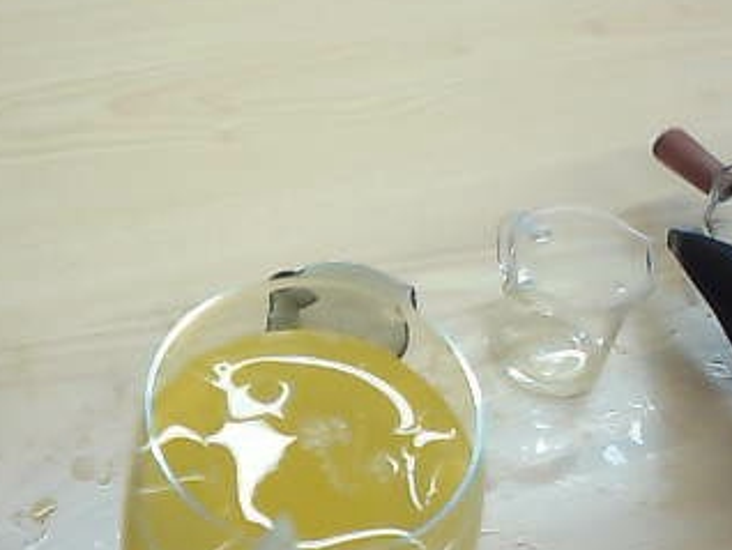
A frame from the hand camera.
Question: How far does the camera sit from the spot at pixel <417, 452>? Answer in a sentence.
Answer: From the lens, the spot at pixel <417, 452> is about 21 cm away.

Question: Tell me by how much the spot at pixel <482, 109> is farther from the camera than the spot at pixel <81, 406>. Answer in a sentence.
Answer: The distance from the camera to the spot at pixel <482, 109> exceeds that to the spot at pixel <81, 406> by 17 cm.

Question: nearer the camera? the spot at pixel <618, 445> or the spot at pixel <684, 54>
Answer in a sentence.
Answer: Between the spot at pixel <618, 445> and the spot at pixel <684, 54>, the one closer to the camera is the spot at pixel <618, 445>.

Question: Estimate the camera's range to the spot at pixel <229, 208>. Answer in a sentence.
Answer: The distance between the lens and the spot at pixel <229, 208> is 52 cm.

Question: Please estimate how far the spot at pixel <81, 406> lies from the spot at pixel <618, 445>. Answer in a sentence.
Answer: The vector from the spot at pixel <81, 406> to the spot at pixel <618, 445> has a length of 22 cm.

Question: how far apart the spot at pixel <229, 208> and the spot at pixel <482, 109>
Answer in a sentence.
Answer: A straight line from the spot at pixel <229, 208> to the spot at pixel <482, 109> would be 17 cm long.

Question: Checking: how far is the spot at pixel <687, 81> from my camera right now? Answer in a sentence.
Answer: In this image, the depth of the spot at pixel <687, 81> is roughly 63 cm.

